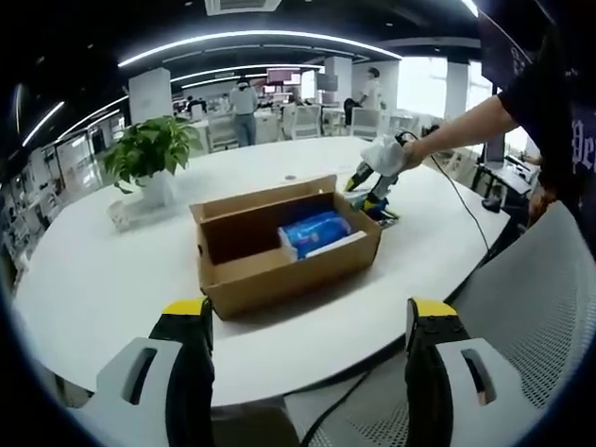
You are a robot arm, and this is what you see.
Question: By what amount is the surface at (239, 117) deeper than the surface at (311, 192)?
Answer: Roughly 6.8 ft.

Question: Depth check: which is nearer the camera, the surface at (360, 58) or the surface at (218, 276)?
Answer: The surface at (218, 276), I think.

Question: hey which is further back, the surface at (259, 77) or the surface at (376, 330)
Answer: I think the surface at (259, 77).

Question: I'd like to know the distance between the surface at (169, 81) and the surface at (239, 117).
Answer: Best guess: 13.2 ft.

